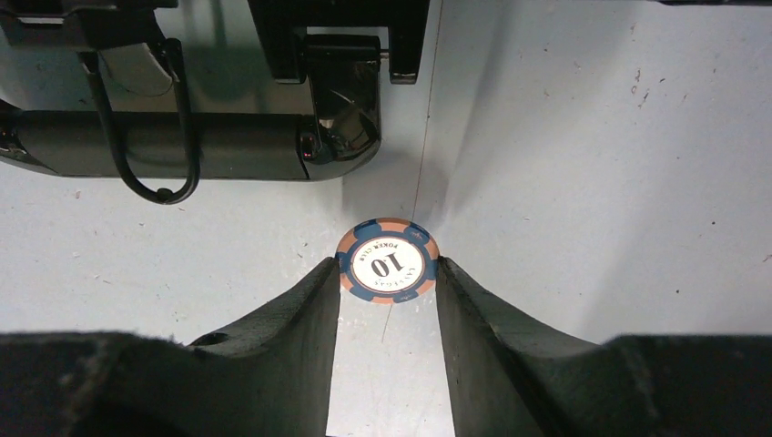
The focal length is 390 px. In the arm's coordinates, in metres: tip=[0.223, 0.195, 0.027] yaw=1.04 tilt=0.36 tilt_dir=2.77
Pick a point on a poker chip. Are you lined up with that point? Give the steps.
Poker chip: at (387, 255)
Where the gripper would land: (387, 265)
Gap right in the picture: about 0.000 m
Gap up in the picture: about 0.007 m
Picture right, in the arm's axes = (cos(yaw), sin(yaw)) = (cos(1.04), sin(1.04)) = (0.506, 0.862)
Picture up, in the arm's axes = (-sin(yaw), cos(yaw)) = (-0.862, 0.506)
Move = gap right * picture right + gap up * picture up = 0.000 * (0.506, 0.862) + 0.007 * (-0.862, 0.506) = (-0.006, 0.004) m
Target = tip + move = (0.223, 0.195) + (-0.006, 0.004) = (0.217, 0.199) m
Distance to move = sqrt((-0.006)^2 + 0.004^2) = 0.007 m
Lined up (within 0.02 m)? 0.007 < 0.02, so yes
